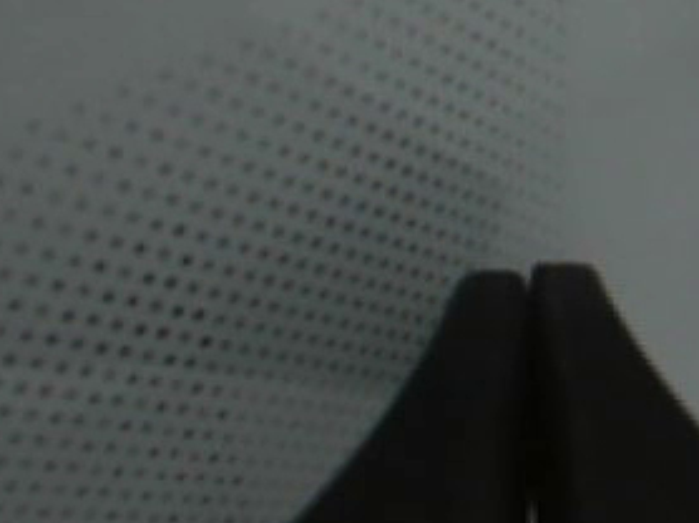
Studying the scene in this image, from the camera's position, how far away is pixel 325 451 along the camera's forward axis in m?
0.13

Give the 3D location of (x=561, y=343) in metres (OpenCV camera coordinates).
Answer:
(0.017, 0.007, 0.100)

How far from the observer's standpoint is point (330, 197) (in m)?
0.11

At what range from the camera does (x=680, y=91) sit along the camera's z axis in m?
0.13

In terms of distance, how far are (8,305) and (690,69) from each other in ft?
0.24

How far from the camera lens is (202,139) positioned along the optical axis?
10.1cm

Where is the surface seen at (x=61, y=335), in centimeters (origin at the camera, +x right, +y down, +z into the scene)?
(-2.2, 0.5, 10.3)

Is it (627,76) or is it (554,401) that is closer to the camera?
(554,401)

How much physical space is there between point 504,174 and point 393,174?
0.55 inches

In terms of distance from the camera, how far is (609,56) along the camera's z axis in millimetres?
122

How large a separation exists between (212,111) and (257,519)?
4.4cm

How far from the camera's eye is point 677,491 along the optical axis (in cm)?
8.0

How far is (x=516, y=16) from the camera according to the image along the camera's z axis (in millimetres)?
113

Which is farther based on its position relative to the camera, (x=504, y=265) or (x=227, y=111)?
(x=504, y=265)

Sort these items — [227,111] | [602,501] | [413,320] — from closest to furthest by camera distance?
1. [602,501]
2. [227,111]
3. [413,320]

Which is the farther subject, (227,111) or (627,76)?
(627,76)

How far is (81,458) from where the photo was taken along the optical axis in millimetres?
110

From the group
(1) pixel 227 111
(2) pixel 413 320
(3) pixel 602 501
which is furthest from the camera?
(2) pixel 413 320

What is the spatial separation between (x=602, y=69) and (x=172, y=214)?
47 millimetres

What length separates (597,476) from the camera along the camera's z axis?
8.2 cm

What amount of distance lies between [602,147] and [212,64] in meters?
0.05

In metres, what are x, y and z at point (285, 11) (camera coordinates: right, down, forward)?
(-0.005, -0.020, 0.099)

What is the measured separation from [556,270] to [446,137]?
1.6cm
